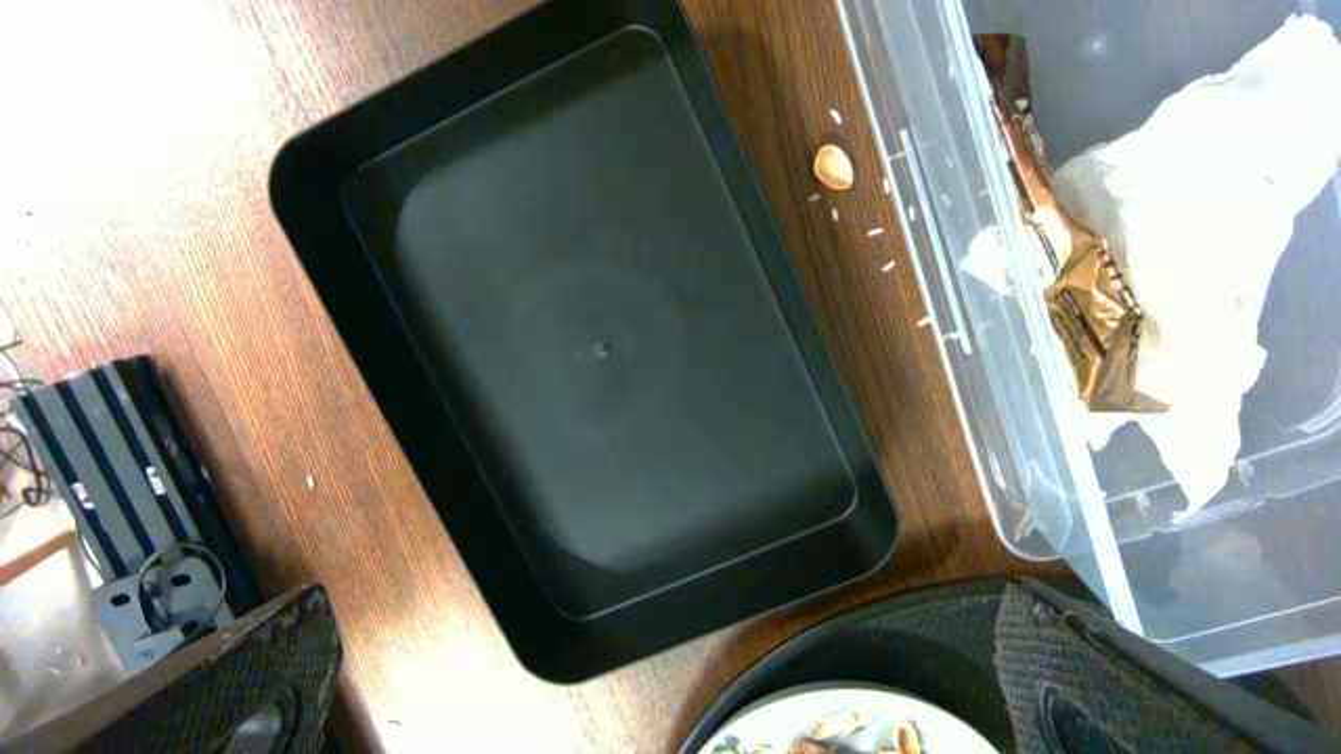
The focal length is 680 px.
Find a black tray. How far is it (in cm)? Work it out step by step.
Position in the image: (524, 212)
Edges: (454, 54), (701, 632)
Size in pixels = √((701 - 454)² + (632 - 54)²) = 629 px
True size ≈ 27.5 cm
Distance = focal length × true size / size in pixels = 680 × 27.5 / 629 = 29.7 cm
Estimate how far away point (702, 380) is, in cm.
32.5
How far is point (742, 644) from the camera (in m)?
0.35
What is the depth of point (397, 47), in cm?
30.4
